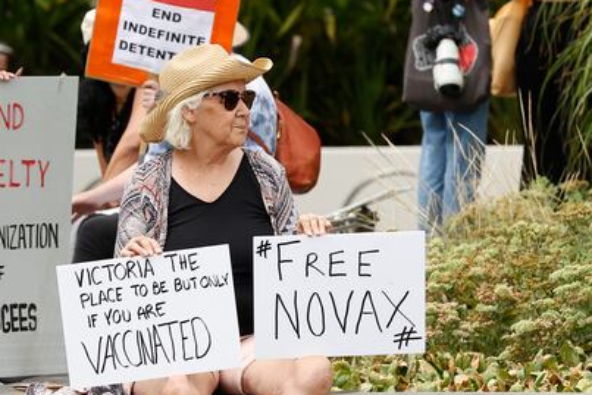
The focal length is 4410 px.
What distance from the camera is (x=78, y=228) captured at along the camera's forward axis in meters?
15.6

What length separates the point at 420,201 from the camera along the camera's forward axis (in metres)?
20.4

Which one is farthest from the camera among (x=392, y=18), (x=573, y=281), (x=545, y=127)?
(x=392, y=18)

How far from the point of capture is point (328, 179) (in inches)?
1189

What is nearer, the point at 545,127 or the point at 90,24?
the point at 90,24

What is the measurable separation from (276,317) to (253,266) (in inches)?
14.6

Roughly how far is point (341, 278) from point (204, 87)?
781 mm

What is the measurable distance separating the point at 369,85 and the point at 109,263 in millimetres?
17639

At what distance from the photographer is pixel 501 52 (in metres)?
20.6

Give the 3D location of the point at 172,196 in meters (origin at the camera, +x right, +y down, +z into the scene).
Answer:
(-0.36, 0.00, 12.88)

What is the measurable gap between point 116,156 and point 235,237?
3118 millimetres

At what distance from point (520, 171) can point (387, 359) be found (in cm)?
686

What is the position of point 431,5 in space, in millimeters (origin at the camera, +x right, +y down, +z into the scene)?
(615, -875, 20059)

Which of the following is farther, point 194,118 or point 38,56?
point 38,56

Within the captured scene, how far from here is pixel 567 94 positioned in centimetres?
1979

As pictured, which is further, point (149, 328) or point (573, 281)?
point (573, 281)

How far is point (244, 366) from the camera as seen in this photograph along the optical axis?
40.0 ft

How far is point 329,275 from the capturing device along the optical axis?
12.3 meters

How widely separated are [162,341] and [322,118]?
18.7 meters

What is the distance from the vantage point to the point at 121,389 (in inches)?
482

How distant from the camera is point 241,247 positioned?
42.0ft

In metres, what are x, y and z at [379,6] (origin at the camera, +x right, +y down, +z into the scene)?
(0.57, -1.30, 29.91)

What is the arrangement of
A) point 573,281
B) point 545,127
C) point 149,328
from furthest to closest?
point 545,127 > point 573,281 > point 149,328
